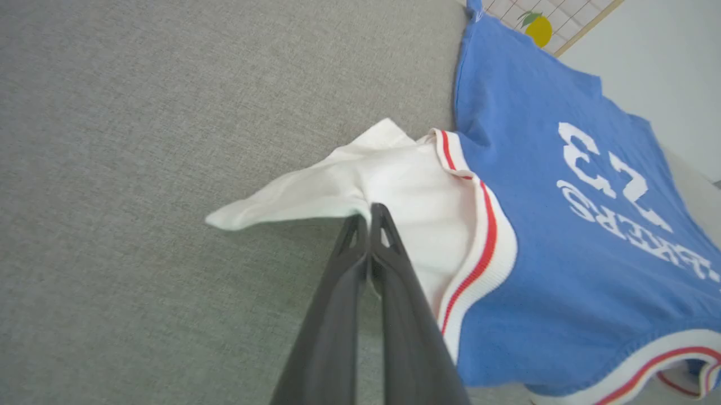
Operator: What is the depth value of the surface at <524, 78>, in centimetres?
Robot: roughly 29.2 cm
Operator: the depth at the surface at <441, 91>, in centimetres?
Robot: roughly 24.5 cm
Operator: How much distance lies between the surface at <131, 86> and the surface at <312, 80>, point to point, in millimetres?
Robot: roughly 112 mm
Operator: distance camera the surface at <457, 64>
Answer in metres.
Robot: roughly 0.268 m
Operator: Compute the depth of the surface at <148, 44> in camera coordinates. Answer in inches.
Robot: roughly 6.9 in
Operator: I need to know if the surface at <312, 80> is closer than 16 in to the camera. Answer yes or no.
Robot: yes
